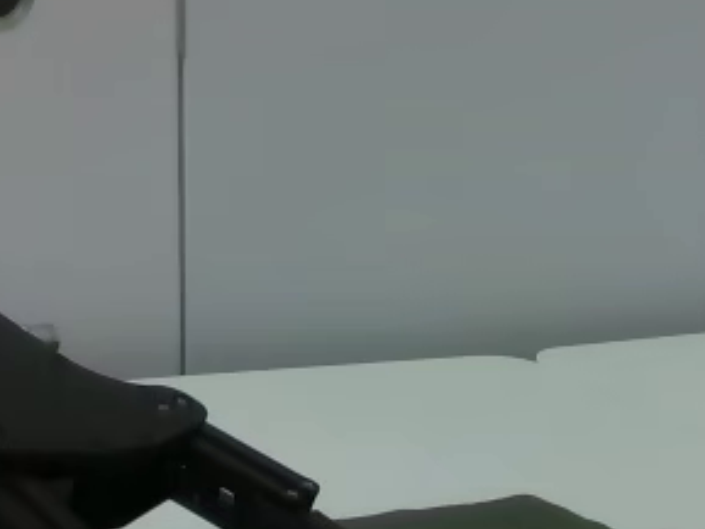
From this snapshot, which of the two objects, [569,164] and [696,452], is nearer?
[696,452]

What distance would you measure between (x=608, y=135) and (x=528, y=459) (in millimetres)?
345

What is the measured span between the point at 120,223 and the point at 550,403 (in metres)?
0.275

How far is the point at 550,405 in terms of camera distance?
804 millimetres

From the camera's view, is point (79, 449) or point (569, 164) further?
point (569, 164)

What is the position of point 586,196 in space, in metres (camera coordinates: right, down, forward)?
(0.156, -0.046, 0.989)

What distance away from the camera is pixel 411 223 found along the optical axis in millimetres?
947

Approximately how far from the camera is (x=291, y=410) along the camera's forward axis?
2.595 ft

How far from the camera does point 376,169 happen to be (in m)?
0.933

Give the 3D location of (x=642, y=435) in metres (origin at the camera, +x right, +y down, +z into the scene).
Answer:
(0.149, 0.088, 0.750)

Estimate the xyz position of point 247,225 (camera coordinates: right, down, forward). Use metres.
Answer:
(-0.064, -0.024, 0.910)

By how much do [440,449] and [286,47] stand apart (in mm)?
295

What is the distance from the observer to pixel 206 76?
0.886 meters

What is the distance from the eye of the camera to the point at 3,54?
84.5cm

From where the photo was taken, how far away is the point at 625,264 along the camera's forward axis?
3.311 feet

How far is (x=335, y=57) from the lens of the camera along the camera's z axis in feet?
2.989

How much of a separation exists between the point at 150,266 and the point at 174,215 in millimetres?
34

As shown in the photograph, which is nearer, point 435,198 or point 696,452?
point 696,452

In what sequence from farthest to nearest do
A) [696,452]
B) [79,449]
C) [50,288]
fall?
[50,288] > [696,452] > [79,449]

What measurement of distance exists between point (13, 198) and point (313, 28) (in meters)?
0.205

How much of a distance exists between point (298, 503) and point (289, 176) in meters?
0.495

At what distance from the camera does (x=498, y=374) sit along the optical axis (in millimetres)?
881

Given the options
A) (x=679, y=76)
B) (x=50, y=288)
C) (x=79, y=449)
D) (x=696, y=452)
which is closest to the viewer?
(x=79, y=449)
